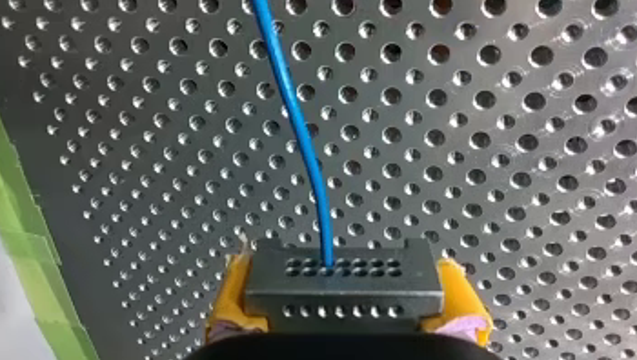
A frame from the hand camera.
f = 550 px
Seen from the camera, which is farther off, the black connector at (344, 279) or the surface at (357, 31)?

the surface at (357, 31)

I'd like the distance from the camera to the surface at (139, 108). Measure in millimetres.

around 289 mm

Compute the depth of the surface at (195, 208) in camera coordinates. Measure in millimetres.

around 319 mm

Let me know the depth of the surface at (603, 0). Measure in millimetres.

around 205 mm

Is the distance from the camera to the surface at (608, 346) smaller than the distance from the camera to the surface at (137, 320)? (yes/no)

yes

